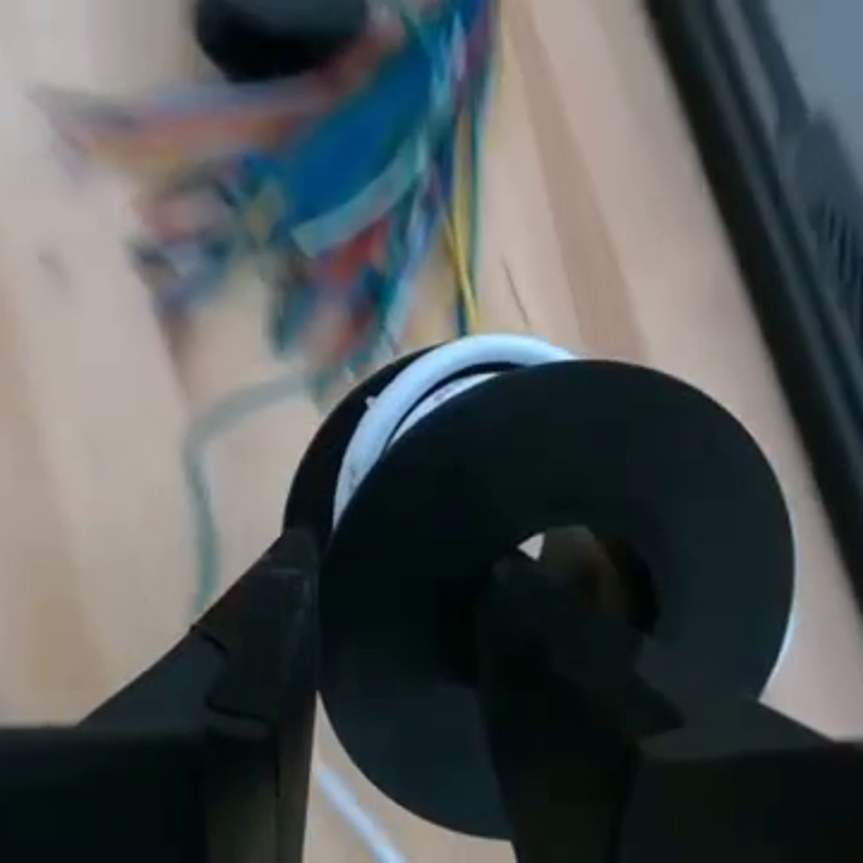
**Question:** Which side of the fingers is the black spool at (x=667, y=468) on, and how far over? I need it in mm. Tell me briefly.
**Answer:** Estimate: 34mm to the right.

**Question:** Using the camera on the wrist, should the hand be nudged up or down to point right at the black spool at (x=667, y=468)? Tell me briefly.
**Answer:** It's up.

